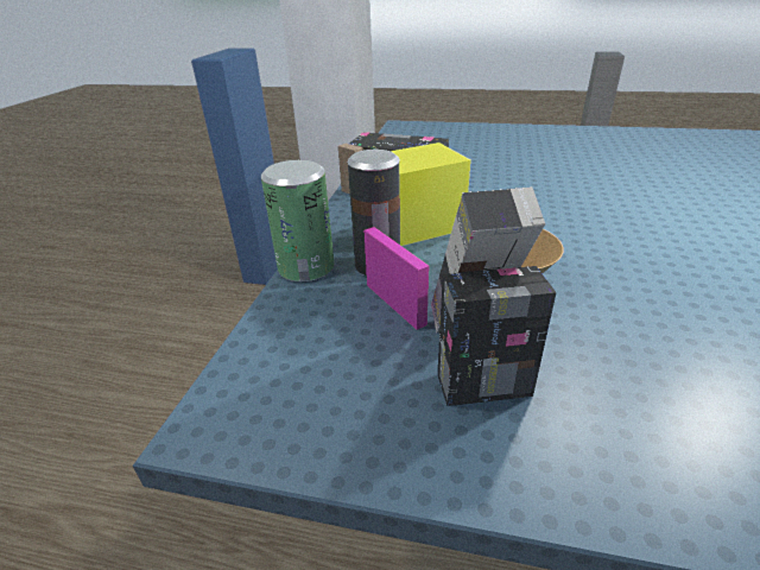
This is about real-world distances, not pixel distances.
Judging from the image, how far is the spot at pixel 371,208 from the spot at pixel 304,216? approximately 0.069 metres
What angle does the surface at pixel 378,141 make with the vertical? approximately 89°
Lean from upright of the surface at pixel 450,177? approximately 0°
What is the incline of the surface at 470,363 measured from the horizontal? approximately 90°
